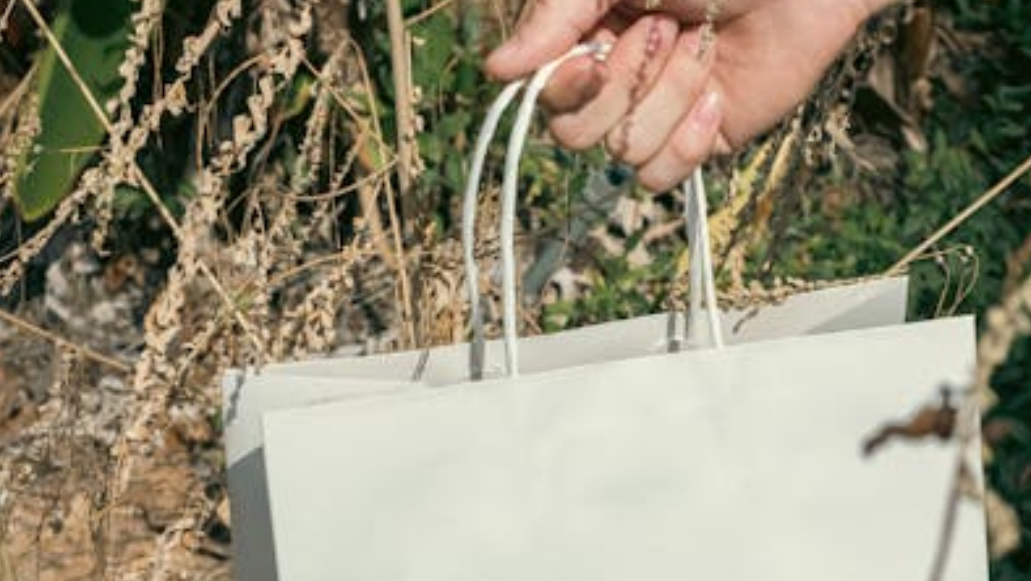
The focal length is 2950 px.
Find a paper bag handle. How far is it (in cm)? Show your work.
Pixel: (511, 221)
Endpoints: (472, 158), (723, 341)
Size in pixels = √((723 − 472)² + (341 − 158)²) = 311 px
Real size ≈ 10.8 cm
Depth = focal length × real size / size in pixels = 2950 × 10.8 / 311 = 102.4 cm
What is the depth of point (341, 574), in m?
0.94
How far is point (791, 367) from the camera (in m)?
0.97
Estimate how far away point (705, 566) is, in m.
0.97
